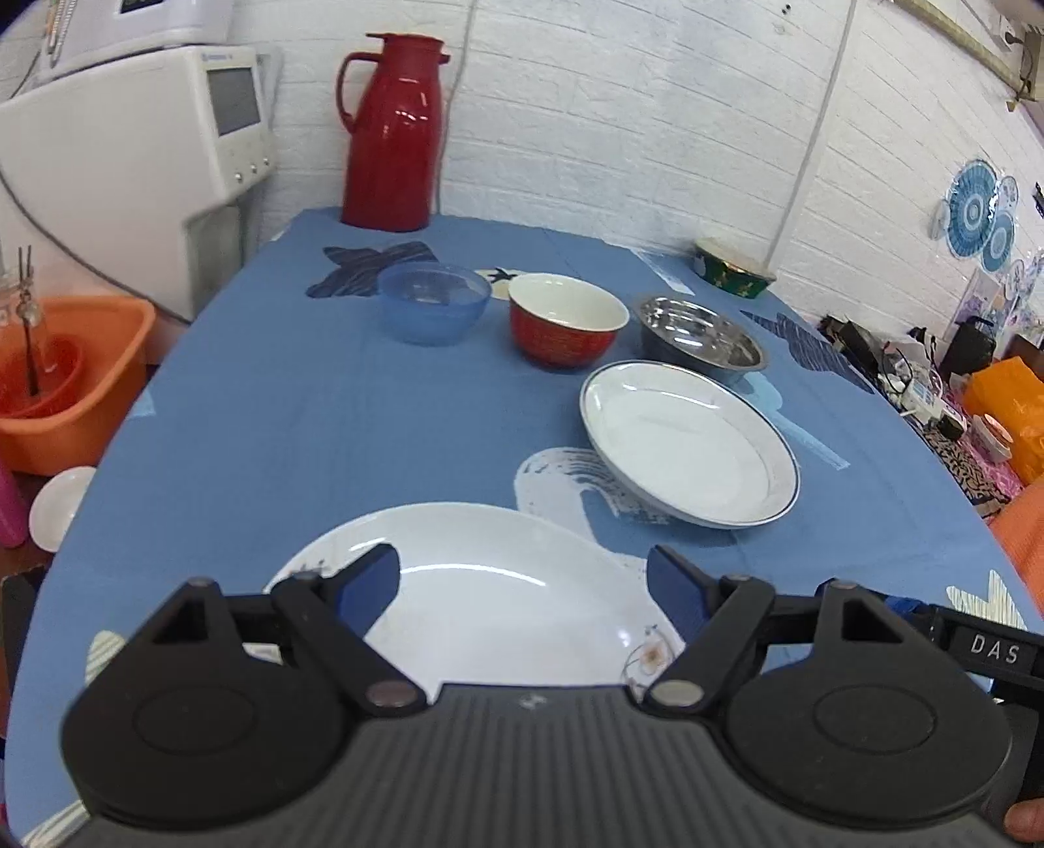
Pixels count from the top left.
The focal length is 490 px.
Could you estimate how far the small translucent blue plastic bowl is from the camera?
Answer: 36.7cm.
how wide the small translucent blue plastic bowl is?
Answer: 8.7cm.
